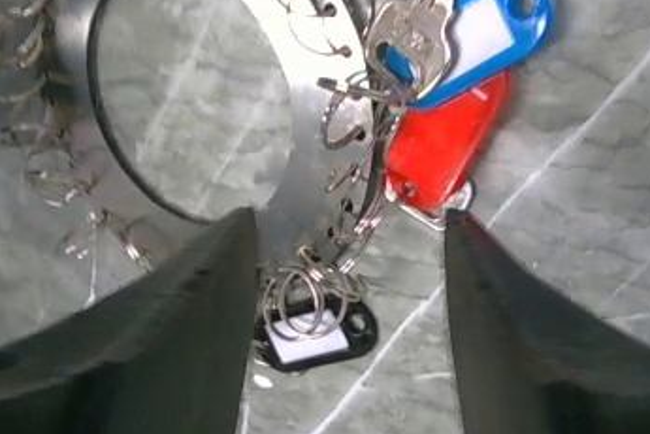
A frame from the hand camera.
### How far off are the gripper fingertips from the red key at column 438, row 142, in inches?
2.0 in

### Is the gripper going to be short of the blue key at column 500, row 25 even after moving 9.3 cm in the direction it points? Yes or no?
No

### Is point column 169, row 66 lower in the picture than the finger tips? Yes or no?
No

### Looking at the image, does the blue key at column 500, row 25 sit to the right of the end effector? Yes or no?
Yes

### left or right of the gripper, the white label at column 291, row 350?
Left

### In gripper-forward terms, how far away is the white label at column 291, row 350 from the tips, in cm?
2.1 cm

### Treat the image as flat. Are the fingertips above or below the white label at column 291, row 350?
Above

